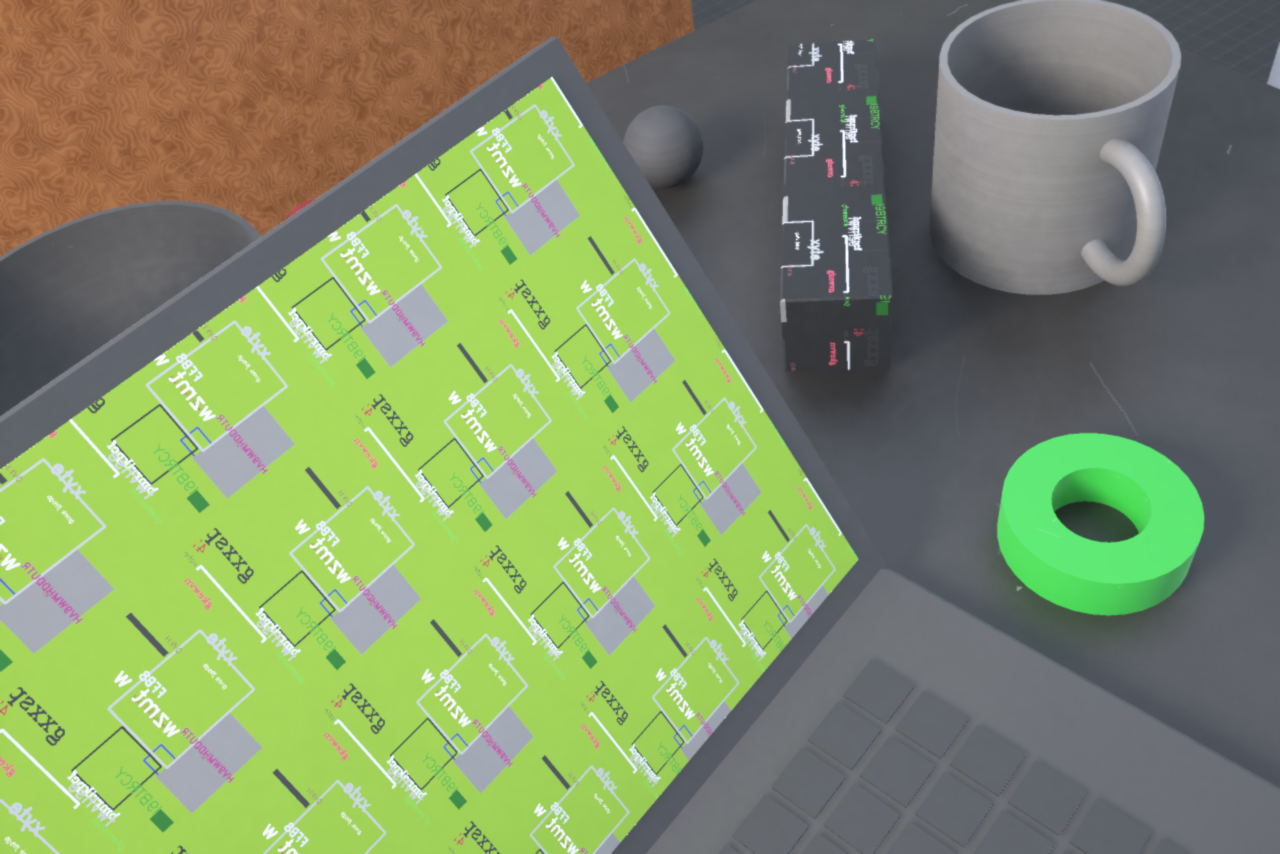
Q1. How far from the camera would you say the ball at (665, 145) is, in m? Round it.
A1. The distance between the camera and the ball at (665, 145) comes out to 0.54 meters.

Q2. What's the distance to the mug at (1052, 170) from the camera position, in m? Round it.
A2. Along the camera's viewing axis, the mug at (1052, 170) is 0.43 meters out.

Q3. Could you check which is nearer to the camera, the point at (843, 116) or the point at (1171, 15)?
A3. Looking at the point at (843, 116) and the point at (1171, 15), what sits nearer the lens is the point at (843, 116).

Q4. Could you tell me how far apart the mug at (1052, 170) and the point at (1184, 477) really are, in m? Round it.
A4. Straight-line distance, the mug at (1052, 170) to the point at (1184, 477): 0.13 meters.

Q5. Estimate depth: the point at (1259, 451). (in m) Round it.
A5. By my estimate, the point at (1259, 451) is 0.41 meters from the camera.

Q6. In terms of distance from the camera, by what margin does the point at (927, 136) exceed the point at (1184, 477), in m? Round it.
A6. Compared with the point at (1184, 477), the point at (927, 136) is farther from the lens by 0.18 meters.

